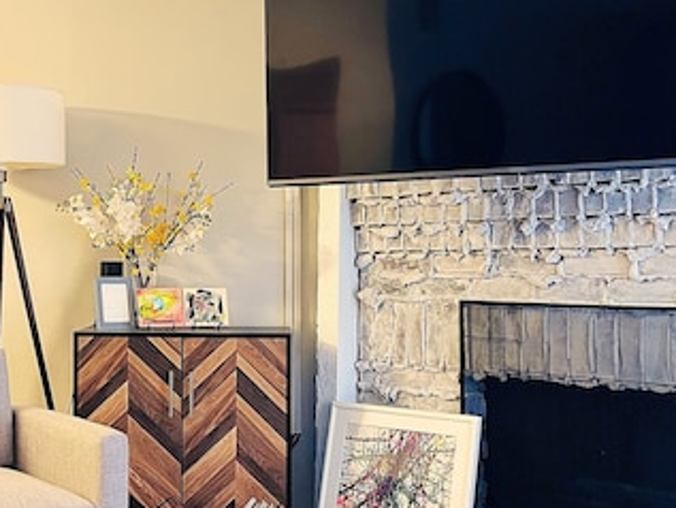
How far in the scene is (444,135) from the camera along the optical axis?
3169 mm

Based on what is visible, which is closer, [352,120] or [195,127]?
[352,120]

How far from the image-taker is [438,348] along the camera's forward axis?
11.7ft

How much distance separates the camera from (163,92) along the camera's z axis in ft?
13.2

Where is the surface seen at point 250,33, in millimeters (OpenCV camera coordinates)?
(-337, -848, 4020)

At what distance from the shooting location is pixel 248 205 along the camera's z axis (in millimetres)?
4018

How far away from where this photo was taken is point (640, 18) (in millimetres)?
2860

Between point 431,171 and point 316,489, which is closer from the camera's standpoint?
point 431,171

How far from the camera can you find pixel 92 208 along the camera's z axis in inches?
148

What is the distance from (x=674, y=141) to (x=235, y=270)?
1768 millimetres

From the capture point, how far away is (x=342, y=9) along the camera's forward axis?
3322 mm

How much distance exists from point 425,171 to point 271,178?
1.78 feet

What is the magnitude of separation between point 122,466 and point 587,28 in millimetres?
1734

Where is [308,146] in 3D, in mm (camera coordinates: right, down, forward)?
(-99, -348, 3400)

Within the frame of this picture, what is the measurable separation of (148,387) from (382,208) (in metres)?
1.01

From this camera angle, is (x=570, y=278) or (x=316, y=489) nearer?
(x=570, y=278)

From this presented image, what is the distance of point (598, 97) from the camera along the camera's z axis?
2.92m

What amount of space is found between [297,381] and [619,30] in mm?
1817

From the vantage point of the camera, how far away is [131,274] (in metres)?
3.91

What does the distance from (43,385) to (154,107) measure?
114 centimetres

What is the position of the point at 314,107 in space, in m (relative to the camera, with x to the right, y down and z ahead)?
(-0.08, -0.47, 3.38)
